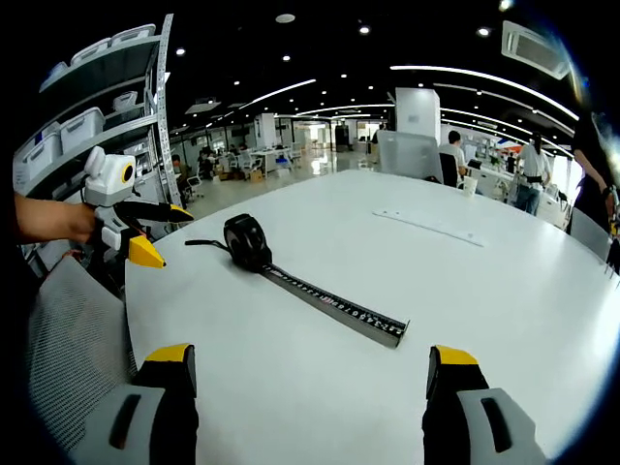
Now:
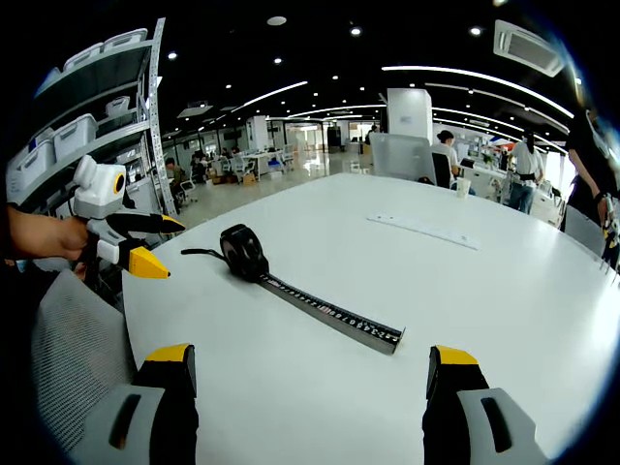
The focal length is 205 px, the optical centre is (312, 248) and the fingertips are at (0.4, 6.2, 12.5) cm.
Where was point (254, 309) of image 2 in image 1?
[255, 300]
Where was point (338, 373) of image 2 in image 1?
[339, 365]
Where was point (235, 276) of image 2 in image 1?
[238, 266]
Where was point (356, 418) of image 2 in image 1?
[354, 413]
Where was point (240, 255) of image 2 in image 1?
[243, 244]
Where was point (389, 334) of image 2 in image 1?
[393, 327]
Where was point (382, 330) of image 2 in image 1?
[385, 322]
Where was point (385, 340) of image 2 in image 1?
[388, 332]
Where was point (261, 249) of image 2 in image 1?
[264, 239]
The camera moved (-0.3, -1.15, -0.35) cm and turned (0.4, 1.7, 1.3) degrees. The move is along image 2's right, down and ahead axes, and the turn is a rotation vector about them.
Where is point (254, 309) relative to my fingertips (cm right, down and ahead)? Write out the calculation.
Match in image 1: (255, 300)
Lens distortion: small
With the camera's turn undone = (255, 300) rotated by (-0.4, -1.7, -1.3) degrees = (250, 303)
Disparity in y = 303 - 309 = -6 px, too small to triangulate
Depth ≈ 27.1 cm
Right of the camera ≈ -8.2 cm
Down from the camera ≈ 8.6 cm
Offset = (right, down, depth) - fingertips = (-8.2, 8.6, 27.1) - (0.4, 6.2, 12.5) = (-8.6, 2.4, 14.6) cm
Between the fingers? no
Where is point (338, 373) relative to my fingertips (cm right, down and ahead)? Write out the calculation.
Match in image 1: (339, 365)
Lens distortion: too large to triangulate
Depth ≈ 18.2 cm
Right of the camera ≈ 2.7 cm
Down from the camera ≈ 12.9 cm
Offset = (right, down, depth) - fingertips = (2.7, 12.9, 18.2) - (0.4, 6.2, 12.5) = (2.3, 6.7, 5.7) cm
Between the fingers? no
